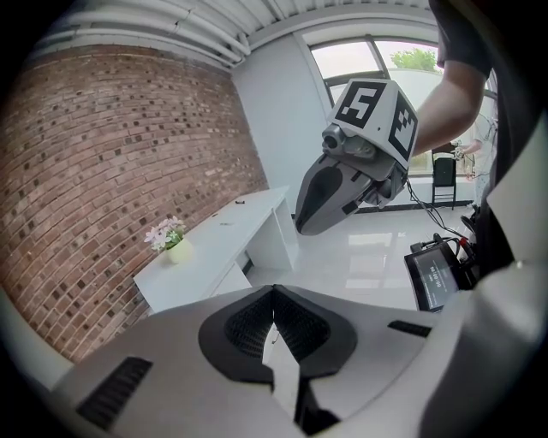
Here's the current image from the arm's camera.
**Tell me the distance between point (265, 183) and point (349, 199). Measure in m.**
Approximately 1.96 m.

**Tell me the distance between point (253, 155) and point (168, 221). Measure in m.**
Approximately 1.55 m.

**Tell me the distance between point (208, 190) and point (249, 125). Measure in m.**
Approximately 1.30 m.

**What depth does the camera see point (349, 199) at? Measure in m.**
Approximately 0.13 m.

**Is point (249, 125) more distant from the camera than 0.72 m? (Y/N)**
Y.

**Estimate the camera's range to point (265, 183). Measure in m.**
Approximately 2.00 m.

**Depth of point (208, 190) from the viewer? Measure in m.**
Approximately 1.09 m.

